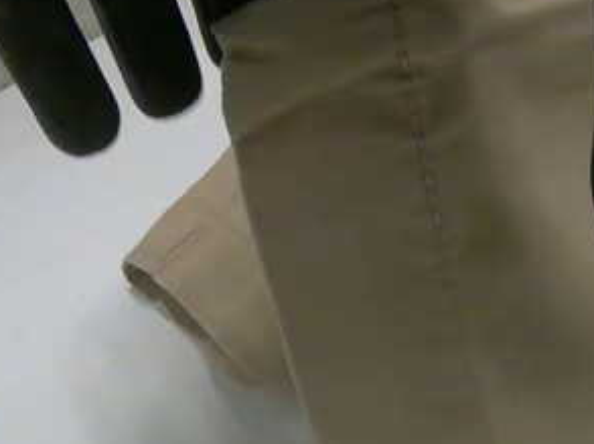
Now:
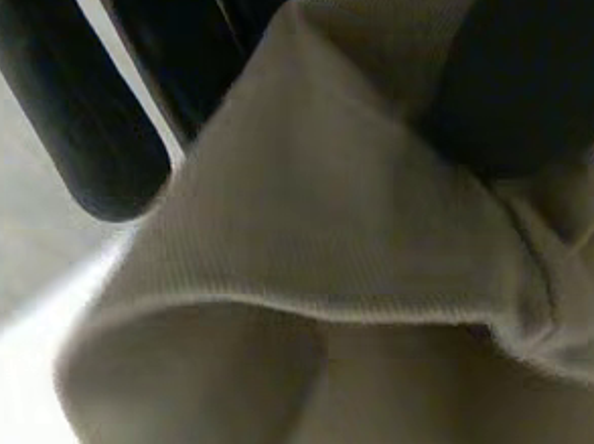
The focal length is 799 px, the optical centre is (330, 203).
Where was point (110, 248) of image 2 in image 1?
[0, 93]
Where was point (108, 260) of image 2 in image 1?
out of view
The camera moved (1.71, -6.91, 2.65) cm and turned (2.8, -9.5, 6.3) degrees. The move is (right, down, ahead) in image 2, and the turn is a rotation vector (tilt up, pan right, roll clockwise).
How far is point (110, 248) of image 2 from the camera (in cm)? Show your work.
Match in image 1: (0, 93)
Lens distortion: small
With the camera's turn undone = (0, 93) rotated by (-2.8, 9.5, -6.3) degrees = (140, 165)
Parallax in y = 165 - 248 = -83 px
Pixels from centre = 165 - 203 = -38 px
Depth = (focal length * move down - pixels from centre * move ahead) / parallax = (799 * (-6.91) - (-38) * 2.65) / (-83) = (-5521.09 - (-100.7)) / (-83) = -5420.39 / (-83) = 65.3 cm
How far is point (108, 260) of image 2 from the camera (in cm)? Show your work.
Match in image 1: out of view, so can't triangulate
Depth ≈ 64.1 cm
